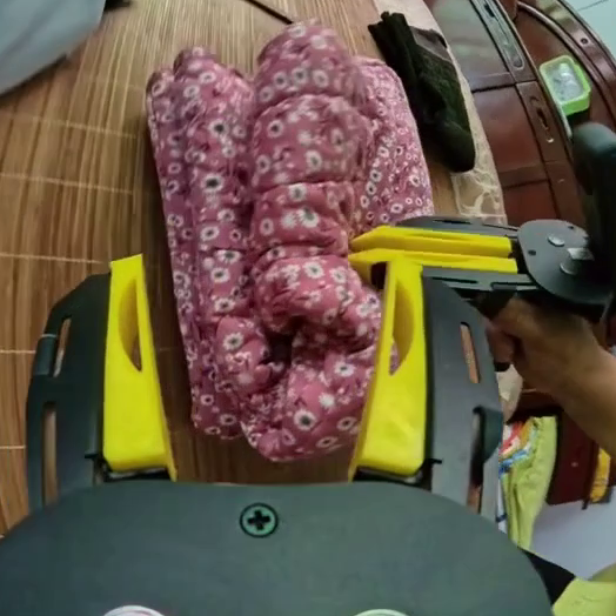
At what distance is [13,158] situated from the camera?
160 mm

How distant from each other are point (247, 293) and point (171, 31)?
308mm

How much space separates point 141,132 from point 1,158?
0.122 metres

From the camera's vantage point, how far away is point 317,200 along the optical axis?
17.8cm

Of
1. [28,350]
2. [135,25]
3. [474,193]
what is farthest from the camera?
[474,193]

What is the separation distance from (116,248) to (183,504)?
22.4cm

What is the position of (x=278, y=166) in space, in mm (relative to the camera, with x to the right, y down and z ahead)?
(-16, -79, 174)

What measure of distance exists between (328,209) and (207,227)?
0.073 meters

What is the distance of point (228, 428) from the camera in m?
0.220

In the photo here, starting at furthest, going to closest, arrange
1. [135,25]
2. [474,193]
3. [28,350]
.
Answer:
[474,193] > [135,25] > [28,350]

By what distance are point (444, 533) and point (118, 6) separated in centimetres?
43.5

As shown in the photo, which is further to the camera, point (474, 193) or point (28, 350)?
point (474, 193)

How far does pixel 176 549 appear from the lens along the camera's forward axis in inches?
1.76

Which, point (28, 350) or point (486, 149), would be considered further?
point (486, 149)

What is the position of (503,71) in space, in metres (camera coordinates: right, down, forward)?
(0.682, -0.735, 0.818)

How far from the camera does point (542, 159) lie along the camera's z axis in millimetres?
800

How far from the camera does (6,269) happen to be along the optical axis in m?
0.160

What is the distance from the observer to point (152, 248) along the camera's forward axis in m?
0.241

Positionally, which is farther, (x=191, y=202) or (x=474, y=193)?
(x=474, y=193)

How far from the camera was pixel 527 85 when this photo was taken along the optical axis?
2.606ft

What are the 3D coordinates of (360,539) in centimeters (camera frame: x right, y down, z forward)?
(1.0, 4.0, 5.1)

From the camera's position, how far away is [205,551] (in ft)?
0.150

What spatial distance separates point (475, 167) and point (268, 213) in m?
0.865
